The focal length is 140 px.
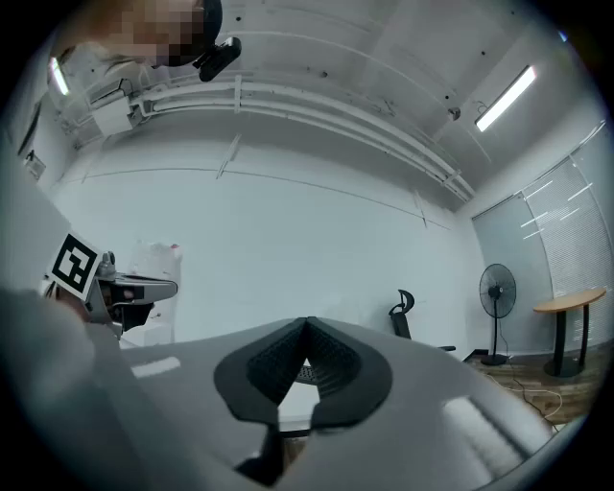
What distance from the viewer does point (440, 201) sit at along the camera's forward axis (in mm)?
2249

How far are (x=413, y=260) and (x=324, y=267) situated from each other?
1117 mm

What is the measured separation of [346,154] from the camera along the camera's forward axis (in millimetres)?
1813

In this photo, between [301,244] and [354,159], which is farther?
[354,159]

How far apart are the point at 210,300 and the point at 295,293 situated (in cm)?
58.4

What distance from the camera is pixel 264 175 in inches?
49.85

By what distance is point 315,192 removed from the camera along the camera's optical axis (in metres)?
1.357

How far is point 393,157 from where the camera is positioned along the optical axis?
7.232 feet

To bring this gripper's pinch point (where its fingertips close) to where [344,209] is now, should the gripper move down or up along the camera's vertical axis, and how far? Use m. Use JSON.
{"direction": "up", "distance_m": 0.403}

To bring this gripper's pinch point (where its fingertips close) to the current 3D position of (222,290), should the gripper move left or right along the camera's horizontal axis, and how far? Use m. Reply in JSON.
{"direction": "left", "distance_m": 0.568}

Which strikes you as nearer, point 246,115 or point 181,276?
point 181,276

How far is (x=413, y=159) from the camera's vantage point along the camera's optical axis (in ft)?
5.044

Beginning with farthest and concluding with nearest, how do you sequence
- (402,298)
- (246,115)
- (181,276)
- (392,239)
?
(246,115) > (392,239) > (402,298) > (181,276)

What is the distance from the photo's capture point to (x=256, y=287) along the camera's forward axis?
0.935m

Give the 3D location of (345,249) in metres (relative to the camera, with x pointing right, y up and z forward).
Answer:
(0.324, -0.042, 1.222)

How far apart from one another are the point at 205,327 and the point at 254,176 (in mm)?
1280

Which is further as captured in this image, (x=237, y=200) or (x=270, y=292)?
(x=237, y=200)

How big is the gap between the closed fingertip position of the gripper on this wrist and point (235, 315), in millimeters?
956

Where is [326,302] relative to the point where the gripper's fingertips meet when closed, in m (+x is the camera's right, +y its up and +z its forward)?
(0.143, -0.371, 0.914)

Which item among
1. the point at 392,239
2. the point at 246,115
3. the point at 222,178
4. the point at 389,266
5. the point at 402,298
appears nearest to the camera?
the point at 402,298

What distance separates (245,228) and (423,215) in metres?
2.357

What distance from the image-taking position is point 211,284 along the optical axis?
0.859m

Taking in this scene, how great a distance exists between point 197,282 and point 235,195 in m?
0.753

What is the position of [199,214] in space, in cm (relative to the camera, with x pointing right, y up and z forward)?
(-87.0, 24.5, 98.7)

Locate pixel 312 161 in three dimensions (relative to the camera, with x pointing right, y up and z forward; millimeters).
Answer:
(49, 986, 1575)

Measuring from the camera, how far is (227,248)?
968 millimetres

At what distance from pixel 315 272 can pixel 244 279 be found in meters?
0.513
